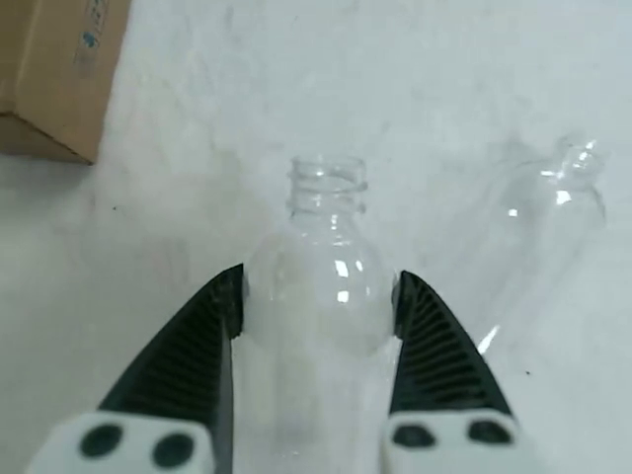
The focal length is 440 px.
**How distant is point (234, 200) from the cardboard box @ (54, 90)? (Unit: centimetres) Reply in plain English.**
Measured in 3D, the distance from the cardboard box @ (54, 90) to point (234, 200) is 8.0 cm.

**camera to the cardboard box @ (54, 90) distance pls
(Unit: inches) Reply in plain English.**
The estimated depth of the cardboard box @ (54, 90) from the camera is 6.7 in.

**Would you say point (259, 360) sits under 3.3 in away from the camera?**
nope

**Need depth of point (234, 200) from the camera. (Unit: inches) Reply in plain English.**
From the viewpoint of this photo, point (234, 200) is 7.9 in away.

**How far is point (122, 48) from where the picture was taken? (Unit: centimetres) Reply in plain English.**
Point (122, 48) has a depth from the camera of 21.7 cm.

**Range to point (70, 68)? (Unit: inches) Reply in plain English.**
The depth of point (70, 68) is 7.0 in.

